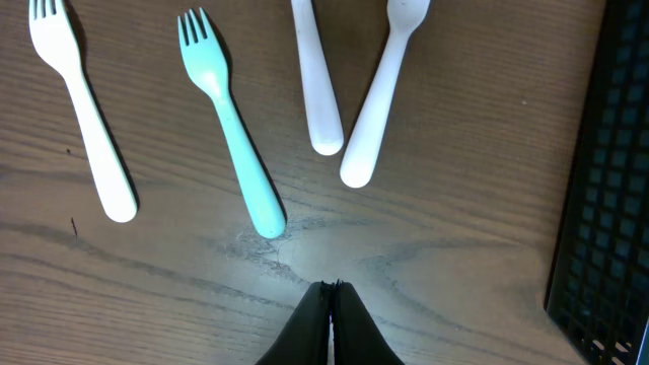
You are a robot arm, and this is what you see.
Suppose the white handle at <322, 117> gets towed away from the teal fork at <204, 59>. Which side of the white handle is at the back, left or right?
left

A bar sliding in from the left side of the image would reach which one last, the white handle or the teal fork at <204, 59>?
the white handle

